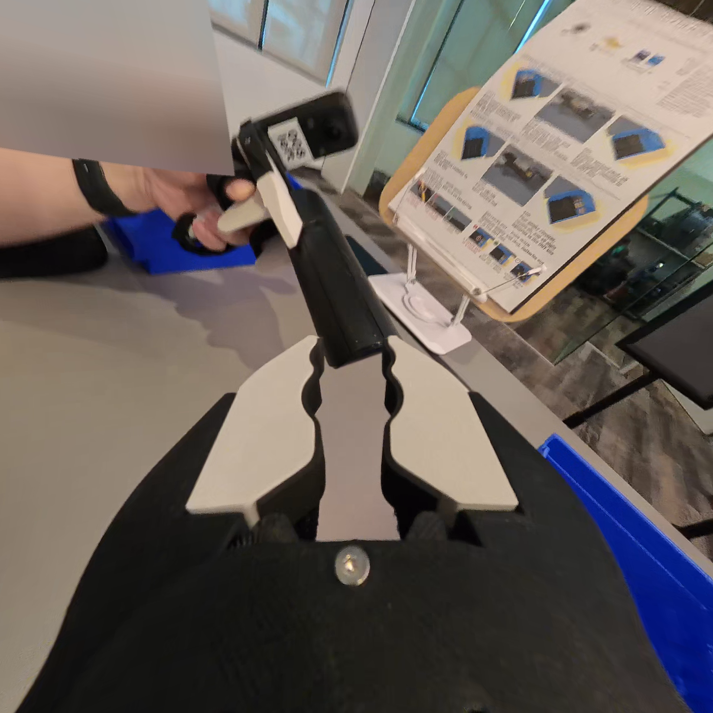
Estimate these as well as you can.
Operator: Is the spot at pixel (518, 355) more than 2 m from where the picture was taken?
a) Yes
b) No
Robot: a
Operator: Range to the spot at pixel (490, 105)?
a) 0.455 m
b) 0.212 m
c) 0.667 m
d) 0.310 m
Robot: a
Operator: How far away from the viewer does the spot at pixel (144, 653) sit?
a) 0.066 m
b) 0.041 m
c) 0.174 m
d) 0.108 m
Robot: b
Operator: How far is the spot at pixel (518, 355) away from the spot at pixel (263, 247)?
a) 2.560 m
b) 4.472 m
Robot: a
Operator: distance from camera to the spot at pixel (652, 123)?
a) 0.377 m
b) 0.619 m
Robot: a
